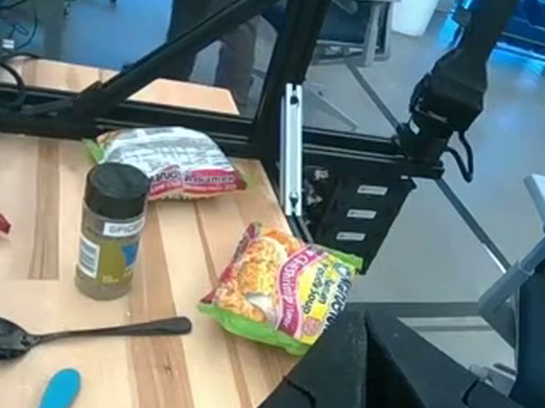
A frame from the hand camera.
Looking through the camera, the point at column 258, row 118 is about 68 centimeters away.
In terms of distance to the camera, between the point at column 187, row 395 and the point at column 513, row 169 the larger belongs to the point at column 513, row 169.
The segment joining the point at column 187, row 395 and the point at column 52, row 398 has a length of 9 centimeters.
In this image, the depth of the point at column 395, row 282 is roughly 200 centimeters.
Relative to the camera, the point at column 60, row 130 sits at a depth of 62 centimeters.
